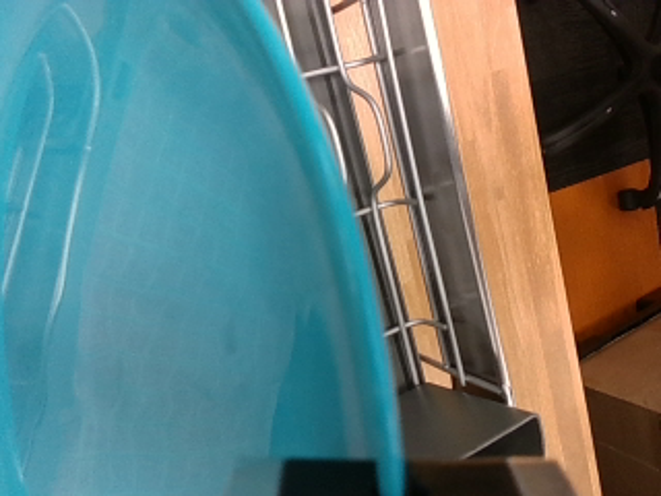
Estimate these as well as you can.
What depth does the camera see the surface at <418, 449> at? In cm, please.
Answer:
37.6 centimetres
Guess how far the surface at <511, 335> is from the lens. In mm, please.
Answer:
536 millimetres
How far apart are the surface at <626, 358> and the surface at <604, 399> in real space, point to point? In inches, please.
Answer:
6.7 inches
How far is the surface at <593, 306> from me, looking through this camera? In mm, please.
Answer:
1571 millimetres
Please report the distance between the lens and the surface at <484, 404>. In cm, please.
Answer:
39.9 centimetres
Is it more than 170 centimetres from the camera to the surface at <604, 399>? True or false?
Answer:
false
